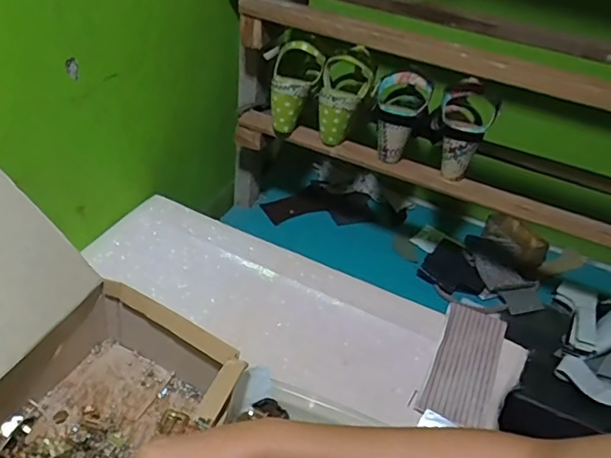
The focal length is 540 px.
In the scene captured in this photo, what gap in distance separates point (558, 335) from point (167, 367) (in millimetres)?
688

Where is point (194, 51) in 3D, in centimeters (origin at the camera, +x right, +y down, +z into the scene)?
(-18.7, -30.0, 91.4)

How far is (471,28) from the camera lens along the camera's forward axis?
87.4 centimetres

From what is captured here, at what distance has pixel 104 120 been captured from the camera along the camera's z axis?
2.454ft

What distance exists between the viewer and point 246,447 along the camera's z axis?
389mm

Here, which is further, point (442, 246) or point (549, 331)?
point (442, 246)

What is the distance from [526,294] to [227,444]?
79.9cm

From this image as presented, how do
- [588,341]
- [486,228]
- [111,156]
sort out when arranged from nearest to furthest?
1. [111,156]
2. [588,341]
3. [486,228]

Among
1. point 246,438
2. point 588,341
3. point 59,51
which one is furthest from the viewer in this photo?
point 588,341

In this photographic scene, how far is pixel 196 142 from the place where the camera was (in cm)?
100.7

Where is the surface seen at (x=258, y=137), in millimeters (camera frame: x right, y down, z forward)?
(-84, -163, 967)

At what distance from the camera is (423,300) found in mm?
1047

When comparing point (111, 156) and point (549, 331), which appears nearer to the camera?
point (111, 156)

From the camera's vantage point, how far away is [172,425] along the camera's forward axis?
0.597m

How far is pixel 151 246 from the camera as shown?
824mm

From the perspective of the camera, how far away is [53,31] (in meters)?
0.608

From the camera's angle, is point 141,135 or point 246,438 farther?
point 141,135

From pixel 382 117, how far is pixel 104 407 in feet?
1.844

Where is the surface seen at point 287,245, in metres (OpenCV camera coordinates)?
(-0.039, 0.034, 1.135)

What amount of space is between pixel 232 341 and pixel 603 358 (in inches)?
24.08

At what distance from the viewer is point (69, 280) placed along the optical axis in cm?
58.9

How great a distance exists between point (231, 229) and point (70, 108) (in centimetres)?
29.3

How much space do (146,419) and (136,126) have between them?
0.443 meters
